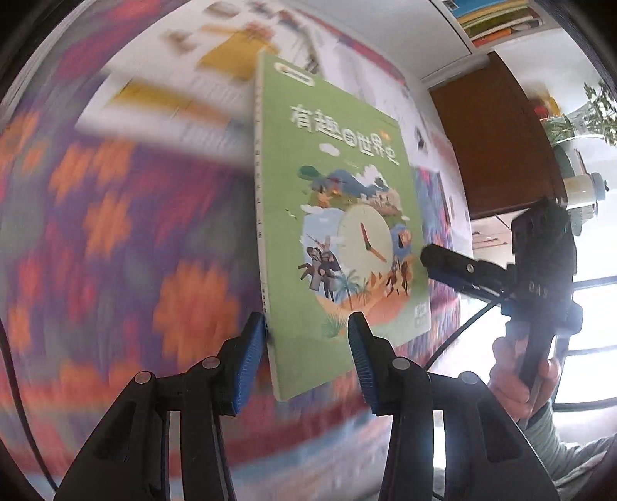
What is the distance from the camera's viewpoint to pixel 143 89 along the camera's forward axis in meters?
0.10

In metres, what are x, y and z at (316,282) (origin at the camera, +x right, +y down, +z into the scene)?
(0.006, 0.015, 0.144)

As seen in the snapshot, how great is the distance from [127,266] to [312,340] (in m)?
0.11

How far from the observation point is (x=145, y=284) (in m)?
0.10

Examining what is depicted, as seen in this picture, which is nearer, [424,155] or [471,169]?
[424,155]

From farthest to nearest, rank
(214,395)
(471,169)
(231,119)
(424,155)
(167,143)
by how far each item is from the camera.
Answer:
(471,169), (424,155), (231,119), (167,143), (214,395)

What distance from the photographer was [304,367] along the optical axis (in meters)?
0.13

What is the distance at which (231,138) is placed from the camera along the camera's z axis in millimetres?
135

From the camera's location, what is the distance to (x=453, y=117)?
40.0 centimetres

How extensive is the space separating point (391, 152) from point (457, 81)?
17.61 inches

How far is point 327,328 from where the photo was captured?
0.14 metres

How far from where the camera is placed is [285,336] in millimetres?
126

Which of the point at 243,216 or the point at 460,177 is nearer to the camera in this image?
the point at 243,216

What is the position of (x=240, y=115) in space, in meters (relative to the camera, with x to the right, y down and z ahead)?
(-0.046, -0.099, 0.141)

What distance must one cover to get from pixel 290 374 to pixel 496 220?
546mm

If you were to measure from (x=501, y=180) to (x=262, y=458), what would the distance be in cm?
55.9

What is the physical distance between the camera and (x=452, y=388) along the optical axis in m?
0.06
